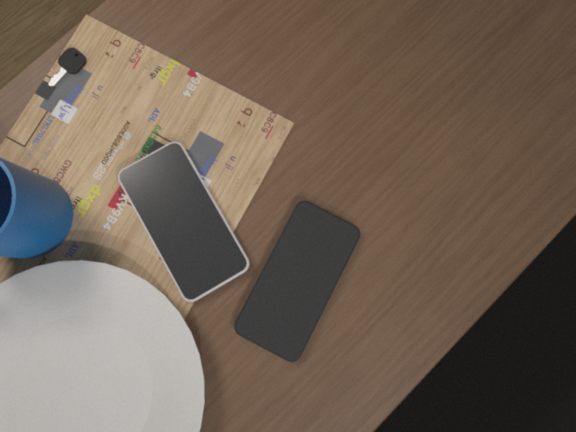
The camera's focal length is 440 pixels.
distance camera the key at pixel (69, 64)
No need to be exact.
about 47cm
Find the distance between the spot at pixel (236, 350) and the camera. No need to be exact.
about 43cm
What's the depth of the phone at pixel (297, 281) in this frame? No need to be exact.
about 44cm
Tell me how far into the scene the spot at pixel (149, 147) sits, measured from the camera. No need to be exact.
about 46cm
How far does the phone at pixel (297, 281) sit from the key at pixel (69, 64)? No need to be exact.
about 33cm
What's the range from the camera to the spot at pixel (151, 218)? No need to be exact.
about 44cm
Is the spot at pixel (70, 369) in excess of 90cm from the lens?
no
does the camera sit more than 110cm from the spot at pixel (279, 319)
no
